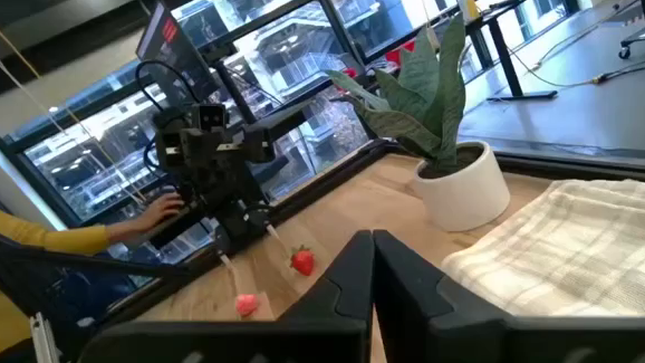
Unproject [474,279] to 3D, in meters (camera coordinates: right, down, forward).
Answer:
(0.130, 0.084, 0.302)

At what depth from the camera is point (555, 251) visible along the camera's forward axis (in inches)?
11.45

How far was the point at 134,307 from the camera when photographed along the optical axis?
0.735 meters

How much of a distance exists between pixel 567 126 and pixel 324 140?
2017 millimetres

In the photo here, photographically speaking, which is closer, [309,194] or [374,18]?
[309,194]

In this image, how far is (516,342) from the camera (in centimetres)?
3.4

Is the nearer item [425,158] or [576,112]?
[425,158]

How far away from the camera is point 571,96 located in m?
2.692

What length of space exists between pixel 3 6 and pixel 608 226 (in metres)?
3.838

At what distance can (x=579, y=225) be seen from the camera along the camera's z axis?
302 millimetres

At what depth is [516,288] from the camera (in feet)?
0.899

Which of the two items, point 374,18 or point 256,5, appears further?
point 374,18

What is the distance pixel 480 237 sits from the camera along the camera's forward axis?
15.48 inches

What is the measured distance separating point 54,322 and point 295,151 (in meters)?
2.865

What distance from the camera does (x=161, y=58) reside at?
1397mm

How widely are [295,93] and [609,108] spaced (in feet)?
8.303

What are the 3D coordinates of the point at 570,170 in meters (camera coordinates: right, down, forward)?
(0.277, -0.013, 0.388)

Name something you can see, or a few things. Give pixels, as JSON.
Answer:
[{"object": "windows", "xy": [256, 58]}]
